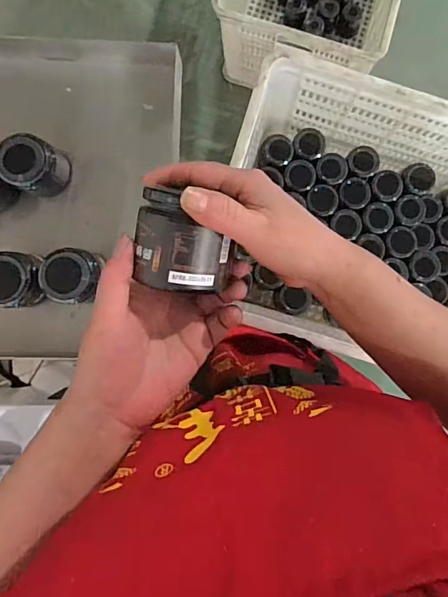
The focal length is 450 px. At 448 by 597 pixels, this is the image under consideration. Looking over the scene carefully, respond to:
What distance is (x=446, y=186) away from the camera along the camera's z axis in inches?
36.50

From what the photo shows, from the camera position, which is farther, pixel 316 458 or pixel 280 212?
pixel 280 212

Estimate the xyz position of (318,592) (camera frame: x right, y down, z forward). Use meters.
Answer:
(0.041, 0.120, 0.201)

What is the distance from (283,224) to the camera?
0.954 ft

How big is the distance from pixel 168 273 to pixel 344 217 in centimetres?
66.0

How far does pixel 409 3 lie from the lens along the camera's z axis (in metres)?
1.653

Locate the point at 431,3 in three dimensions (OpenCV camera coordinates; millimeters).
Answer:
(823, -1162, 1573)

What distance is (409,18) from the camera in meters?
1.674

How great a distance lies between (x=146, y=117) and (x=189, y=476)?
48.9 cm

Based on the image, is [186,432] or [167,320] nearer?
[186,432]

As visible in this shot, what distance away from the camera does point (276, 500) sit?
9.50 inches

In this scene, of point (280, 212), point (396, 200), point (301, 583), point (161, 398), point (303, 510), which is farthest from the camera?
point (396, 200)

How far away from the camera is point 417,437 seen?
26.9 centimetres

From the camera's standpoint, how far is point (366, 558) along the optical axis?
0.207m

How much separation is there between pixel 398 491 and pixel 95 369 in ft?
0.622

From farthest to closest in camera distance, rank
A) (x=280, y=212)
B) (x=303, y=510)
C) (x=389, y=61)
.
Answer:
(x=389, y=61) > (x=280, y=212) > (x=303, y=510)

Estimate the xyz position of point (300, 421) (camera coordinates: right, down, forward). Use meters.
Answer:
(0.048, 0.071, 0.274)

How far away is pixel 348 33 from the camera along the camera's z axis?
120.5 centimetres

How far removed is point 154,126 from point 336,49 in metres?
0.591

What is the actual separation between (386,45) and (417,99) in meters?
0.405

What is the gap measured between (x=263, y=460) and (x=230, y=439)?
0.027m

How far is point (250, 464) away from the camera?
26.3 centimetres

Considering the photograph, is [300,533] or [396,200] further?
[396,200]
